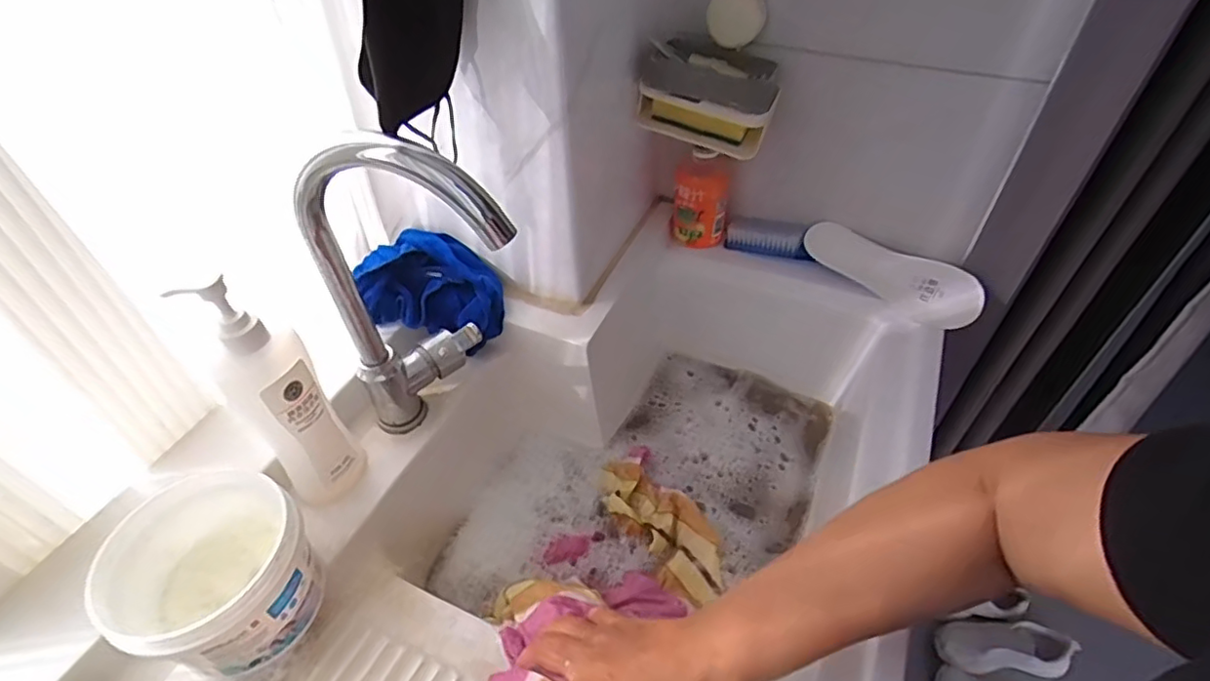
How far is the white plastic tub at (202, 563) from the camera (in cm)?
46.0
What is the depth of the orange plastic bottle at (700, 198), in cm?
75.8
